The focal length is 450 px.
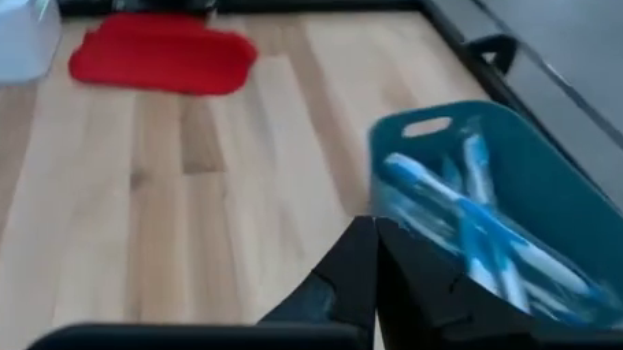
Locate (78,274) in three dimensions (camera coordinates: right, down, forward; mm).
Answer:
(-165, 70, 326)

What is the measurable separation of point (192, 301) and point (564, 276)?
10.54 inches

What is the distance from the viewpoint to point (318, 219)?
1.235 feet

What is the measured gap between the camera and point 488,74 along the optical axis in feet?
1.744

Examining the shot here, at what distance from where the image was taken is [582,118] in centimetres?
191.7

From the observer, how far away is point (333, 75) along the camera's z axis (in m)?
0.524

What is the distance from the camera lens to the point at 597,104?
200.2 centimetres

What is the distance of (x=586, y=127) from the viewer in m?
1.873

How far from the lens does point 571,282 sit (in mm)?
313

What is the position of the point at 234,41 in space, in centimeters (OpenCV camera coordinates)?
(-9.0, -15.9, 52.6)

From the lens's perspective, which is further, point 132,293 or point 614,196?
point 614,196

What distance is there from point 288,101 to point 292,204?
0.143 meters

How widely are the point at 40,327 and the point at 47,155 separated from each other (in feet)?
0.543

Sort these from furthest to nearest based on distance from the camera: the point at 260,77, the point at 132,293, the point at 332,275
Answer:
the point at 260,77 > the point at 132,293 > the point at 332,275

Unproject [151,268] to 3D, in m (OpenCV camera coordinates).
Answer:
(-0.117, 0.068, 0.333)

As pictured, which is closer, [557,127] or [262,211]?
[262,211]

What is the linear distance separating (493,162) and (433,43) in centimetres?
27.6

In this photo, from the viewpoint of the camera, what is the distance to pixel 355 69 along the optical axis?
1.761 feet

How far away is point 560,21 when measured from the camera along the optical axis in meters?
2.569

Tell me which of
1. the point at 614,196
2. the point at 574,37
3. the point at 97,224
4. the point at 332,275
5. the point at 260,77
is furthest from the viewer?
the point at 574,37

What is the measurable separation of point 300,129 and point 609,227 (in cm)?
28.2

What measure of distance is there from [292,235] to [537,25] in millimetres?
2691

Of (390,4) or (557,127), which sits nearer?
(390,4)
